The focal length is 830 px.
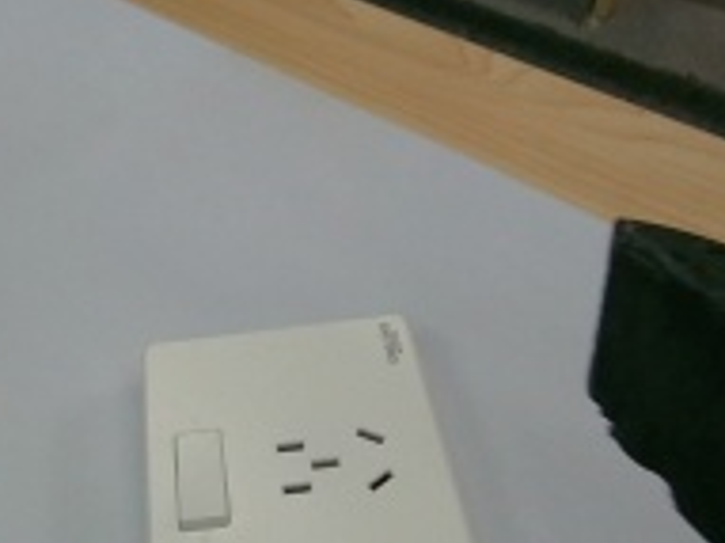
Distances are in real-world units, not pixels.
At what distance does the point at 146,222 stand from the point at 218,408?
11.0cm

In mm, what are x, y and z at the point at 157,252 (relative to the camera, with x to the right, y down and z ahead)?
(-81, -7, 318)

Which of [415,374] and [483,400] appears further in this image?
[483,400]

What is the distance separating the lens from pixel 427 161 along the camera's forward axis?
0.36 meters

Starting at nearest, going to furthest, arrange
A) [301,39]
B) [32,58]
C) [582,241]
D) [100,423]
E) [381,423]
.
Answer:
[381,423]
[100,423]
[582,241]
[32,58]
[301,39]

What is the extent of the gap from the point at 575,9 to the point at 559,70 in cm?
15.4

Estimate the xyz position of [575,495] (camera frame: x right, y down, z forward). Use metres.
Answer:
(0.060, 0.065, 0.265)

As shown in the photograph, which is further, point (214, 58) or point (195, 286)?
point (214, 58)

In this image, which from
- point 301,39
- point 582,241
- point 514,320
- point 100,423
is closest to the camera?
point 100,423

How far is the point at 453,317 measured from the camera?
305 mm

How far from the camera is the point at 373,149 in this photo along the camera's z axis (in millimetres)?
360

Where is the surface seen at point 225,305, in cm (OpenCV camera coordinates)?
(-5.1, 1.3, 30.3)

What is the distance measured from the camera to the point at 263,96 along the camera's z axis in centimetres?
38.1

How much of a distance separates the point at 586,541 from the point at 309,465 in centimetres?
8.2

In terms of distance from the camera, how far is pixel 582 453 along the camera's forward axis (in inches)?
10.81

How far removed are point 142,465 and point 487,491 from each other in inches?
4.19

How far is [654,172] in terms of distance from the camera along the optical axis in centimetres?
38.4

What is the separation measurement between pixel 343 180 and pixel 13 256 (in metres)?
0.14

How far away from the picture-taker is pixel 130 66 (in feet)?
1.29

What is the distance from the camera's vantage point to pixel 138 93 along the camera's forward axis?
14.97 inches

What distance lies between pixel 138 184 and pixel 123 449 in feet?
0.41

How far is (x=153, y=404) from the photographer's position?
0.816ft

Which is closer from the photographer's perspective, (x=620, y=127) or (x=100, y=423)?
(x=100, y=423)
